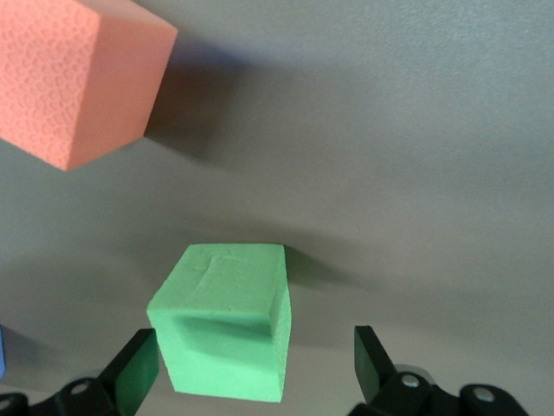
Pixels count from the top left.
The camera sees the green block at pixel [225, 334] at a depth of 15 cm.
In the comparison between the spot at pixel [159, 395] and the orange-red block at pixel [74, 78], the closer to the camera is the orange-red block at pixel [74, 78].
The distance between the lens and the spot at pixel [383, 62] is 15 cm.
From the viewpoint of this photo, the spot at pixel [454, 20] is 14 cm away.
The spot at pixel [315, 333] appears at a camera distance of 23 cm.
The depth of the spot at pixel [507, 342] is 21 cm.
distance from the orange-red block at pixel [74, 78] to the green block at pixel [225, 334] is roughly 12 cm
